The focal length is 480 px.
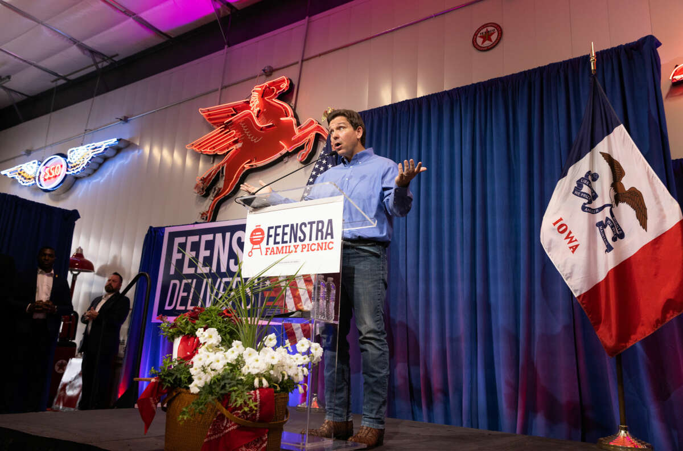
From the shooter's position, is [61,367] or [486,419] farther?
[61,367]

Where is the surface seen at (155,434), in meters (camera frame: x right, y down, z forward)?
(-0.79, 0.89, 2.05)

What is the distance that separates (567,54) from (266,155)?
293 centimetres

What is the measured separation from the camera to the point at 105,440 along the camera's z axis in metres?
1.83

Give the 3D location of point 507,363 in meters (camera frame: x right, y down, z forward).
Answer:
(1.04, 0.86, 3.02)

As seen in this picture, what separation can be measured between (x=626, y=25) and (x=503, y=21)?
0.92 metres

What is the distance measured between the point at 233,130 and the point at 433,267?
3.04m

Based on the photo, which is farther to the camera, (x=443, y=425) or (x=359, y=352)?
(x=359, y=352)

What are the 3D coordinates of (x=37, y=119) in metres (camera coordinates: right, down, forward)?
(-5.23, -1.82, 8.33)

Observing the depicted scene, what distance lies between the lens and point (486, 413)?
303 centimetres

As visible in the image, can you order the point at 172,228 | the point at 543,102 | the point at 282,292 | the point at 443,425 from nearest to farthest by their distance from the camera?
the point at 282,292 → the point at 443,425 → the point at 543,102 → the point at 172,228

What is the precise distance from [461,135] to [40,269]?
4.46m

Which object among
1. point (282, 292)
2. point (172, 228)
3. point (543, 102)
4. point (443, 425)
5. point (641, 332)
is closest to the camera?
point (282, 292)

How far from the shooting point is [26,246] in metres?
5.75

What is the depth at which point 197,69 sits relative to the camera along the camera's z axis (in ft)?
20.4

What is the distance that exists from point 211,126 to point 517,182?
3.82 m

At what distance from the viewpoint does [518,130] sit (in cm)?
341

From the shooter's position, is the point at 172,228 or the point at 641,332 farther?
the point at 172,228

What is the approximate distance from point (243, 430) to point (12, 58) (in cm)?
809

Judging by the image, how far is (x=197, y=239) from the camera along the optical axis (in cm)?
523

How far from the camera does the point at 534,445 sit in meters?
2.17

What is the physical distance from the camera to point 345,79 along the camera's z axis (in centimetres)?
477

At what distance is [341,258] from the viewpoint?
1.72 m
